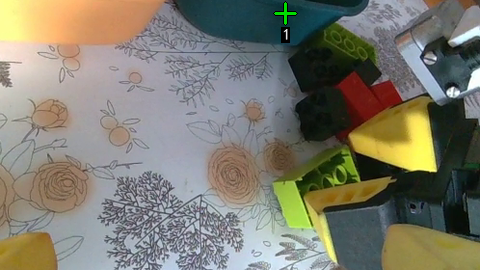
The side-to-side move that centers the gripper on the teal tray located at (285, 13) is 1.9 inches to the right.
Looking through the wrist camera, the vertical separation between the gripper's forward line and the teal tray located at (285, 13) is 0.7 inches up.
